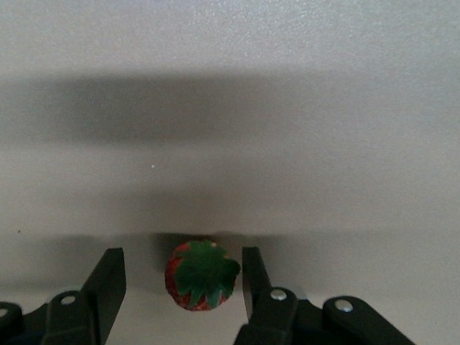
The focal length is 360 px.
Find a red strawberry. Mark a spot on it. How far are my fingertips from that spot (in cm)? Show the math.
Where the fingertips would meet: pixel (184, 278), depth ≈ 16.4 cm
Red strawberry: pixel (200, 273), depth ≈ 14.8 cm
Forward = object depth - fingertip depth = 14.8 - 16.4 = -1.6 cm
Right of the fingertips ≈ 0.8 cm
Down from the fingertips ≈ -0.8 cm
Total distance = √(forward² + right² + down²) = √((-1.6)² + 0.8² + (-0.8)²) = 2.0 cm
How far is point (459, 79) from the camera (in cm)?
13.9
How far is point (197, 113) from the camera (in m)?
0.151
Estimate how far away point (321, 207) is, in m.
0.157
